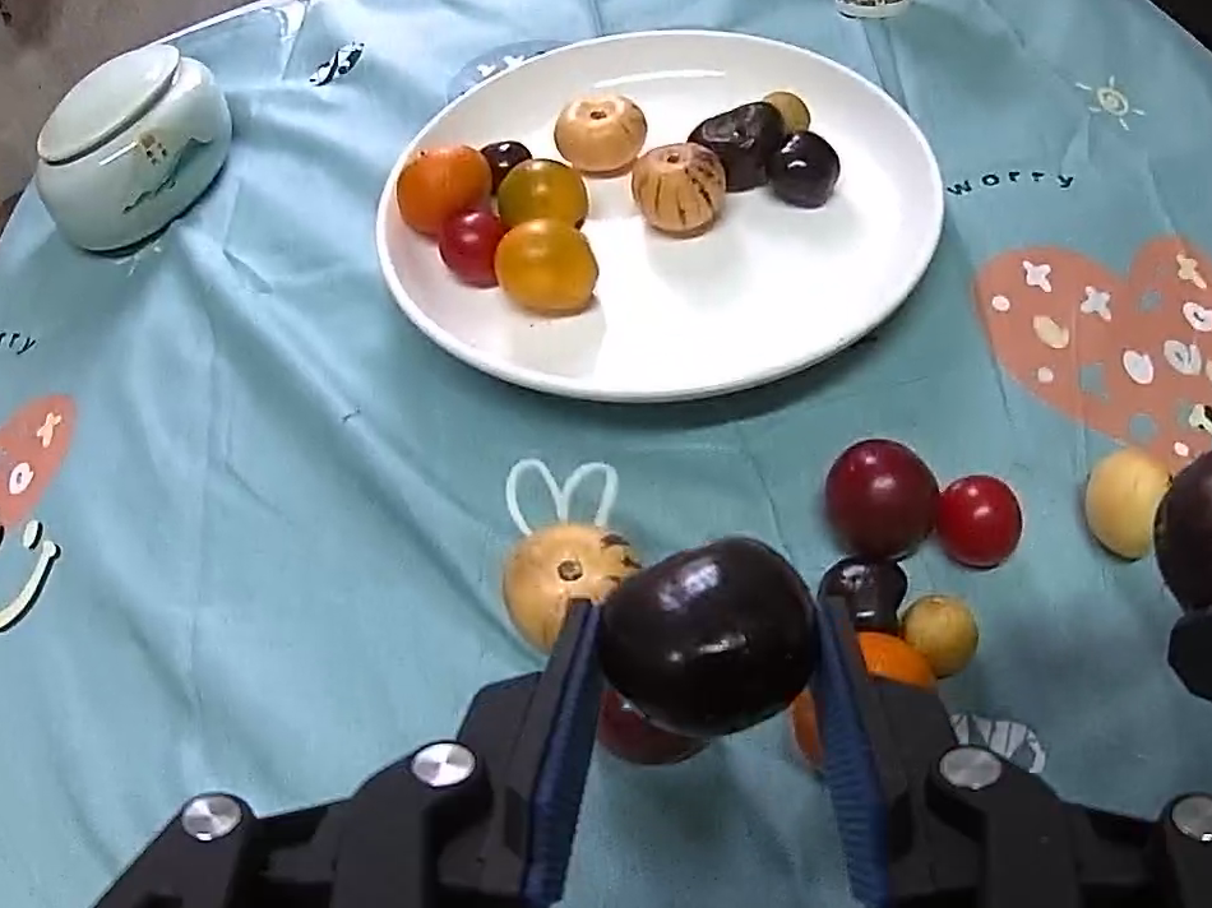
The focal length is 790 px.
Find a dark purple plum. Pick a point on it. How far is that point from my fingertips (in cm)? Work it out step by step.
Where the fingertips would meet: at (701, 622), depth ≈ 13.1 cm
Dark purple plum: at (707, 654), depth ≈ 10.6 cm
Ahead = object depth - fingertip depth = 10.6 - 13.1 = -2.5 cm
Right of the fingertips ≈ 0.1 cm
Down from the fingertips ≈ -0.2 cm
Total distance = √(ahead² + right² + down²) = √((-2.5)² + 0.1² + (-0.2)²) = 2.5 cm
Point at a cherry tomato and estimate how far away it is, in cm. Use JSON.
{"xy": [980, 519], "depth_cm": 25.0}
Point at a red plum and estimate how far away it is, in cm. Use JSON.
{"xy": [880, 495], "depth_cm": 24.6}
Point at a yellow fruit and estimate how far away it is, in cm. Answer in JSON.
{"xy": [1125, 505], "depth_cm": 24.4}
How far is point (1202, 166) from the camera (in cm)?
37.4
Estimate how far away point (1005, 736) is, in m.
0.230
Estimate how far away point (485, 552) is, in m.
0.264
